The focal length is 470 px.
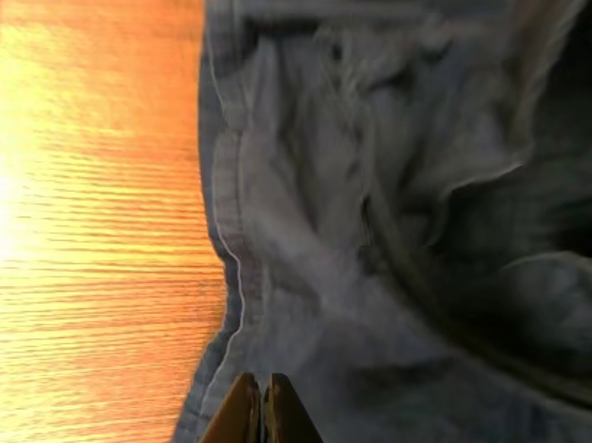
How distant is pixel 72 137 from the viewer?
0.188 meters

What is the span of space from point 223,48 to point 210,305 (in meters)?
0.112

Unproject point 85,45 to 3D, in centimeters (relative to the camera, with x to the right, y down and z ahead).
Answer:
(-8.7, -7.3, 19.0)

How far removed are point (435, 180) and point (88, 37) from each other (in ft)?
0.535

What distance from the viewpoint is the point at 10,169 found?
7.16 inches

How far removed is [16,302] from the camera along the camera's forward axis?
18.2cm

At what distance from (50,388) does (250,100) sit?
0.147m

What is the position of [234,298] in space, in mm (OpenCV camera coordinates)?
(-27, 34, 207)

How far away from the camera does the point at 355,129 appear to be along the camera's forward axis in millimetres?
218

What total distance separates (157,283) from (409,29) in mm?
163

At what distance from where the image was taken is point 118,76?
0.194 metres

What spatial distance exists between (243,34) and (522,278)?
16.8 centimetres

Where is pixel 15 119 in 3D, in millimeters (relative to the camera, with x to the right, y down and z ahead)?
(-113, -41, 182)

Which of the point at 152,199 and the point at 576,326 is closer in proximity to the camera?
the point at 152,199

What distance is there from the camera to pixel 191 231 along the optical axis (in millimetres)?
202

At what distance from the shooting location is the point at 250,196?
20.4 cm

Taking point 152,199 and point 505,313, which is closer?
point 152,199

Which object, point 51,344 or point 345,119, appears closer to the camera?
point 51,344

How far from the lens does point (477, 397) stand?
223 mm

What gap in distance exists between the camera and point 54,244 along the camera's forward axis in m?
0.186

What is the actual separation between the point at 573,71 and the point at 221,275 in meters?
0.192
